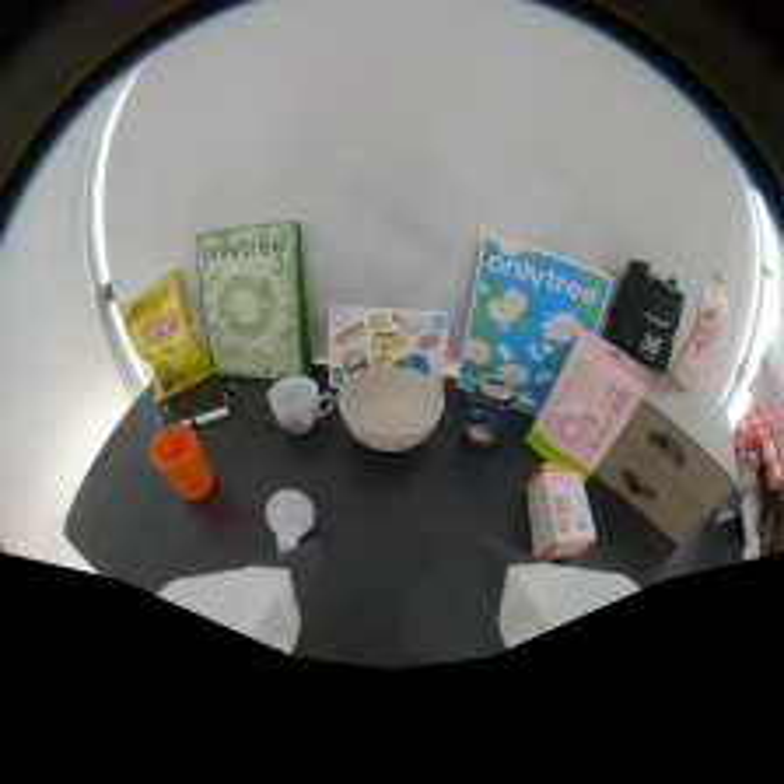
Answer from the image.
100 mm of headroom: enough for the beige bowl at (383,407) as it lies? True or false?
true
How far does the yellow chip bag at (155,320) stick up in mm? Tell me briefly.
I'd say 202 mm.
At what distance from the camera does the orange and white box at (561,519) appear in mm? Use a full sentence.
The camera is 294 mm from the orange and white box at (561,519).
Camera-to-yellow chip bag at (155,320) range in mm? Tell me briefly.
Close to 442 mm.
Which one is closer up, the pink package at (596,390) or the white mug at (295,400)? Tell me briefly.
Closer: the pink package
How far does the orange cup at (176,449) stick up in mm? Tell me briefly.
It stands 91 mm high.
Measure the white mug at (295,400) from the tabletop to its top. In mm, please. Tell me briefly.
It stands 69 mm high.
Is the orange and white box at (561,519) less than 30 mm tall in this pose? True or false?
false
